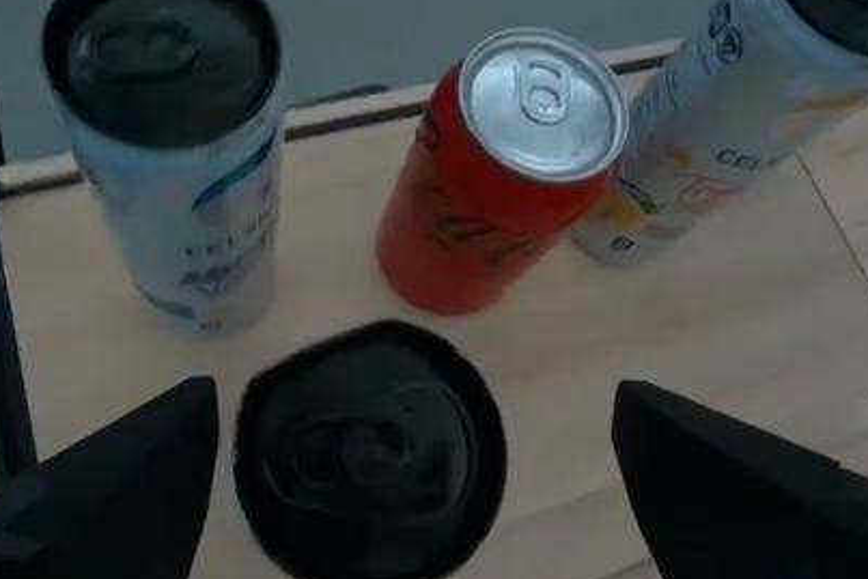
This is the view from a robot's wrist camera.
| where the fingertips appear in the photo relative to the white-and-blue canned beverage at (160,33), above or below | Below |
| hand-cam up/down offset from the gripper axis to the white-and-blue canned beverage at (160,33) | Up: 5.8 centimetres |
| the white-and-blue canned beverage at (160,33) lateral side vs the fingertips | Left |
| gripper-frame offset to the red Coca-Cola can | Right: 3.2 centimetres, up: 2.6 centimetres and forward: 10.9 centimetres |
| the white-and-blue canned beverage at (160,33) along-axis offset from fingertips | 7.7 centimetres |
